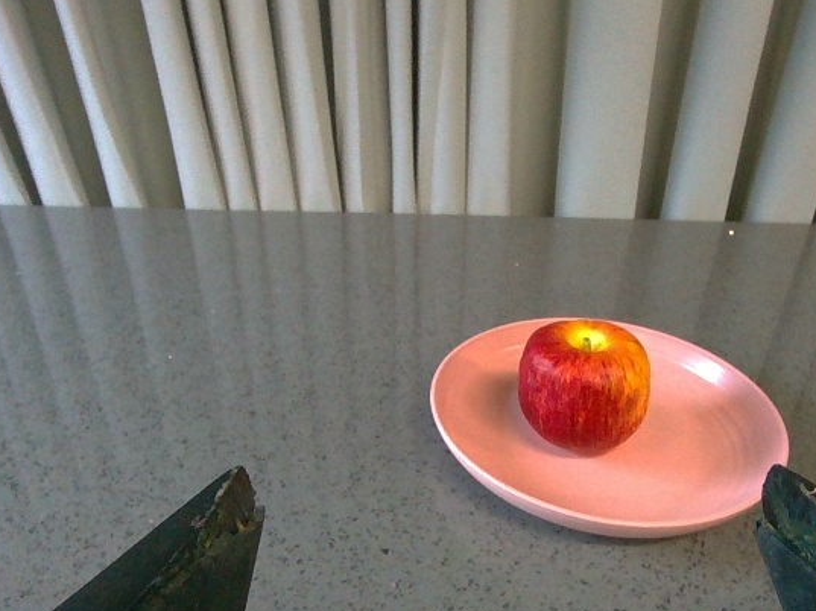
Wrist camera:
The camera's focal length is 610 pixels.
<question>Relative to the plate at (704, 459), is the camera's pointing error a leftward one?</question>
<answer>yes</answer>
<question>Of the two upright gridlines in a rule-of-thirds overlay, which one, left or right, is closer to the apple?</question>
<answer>right</answer>
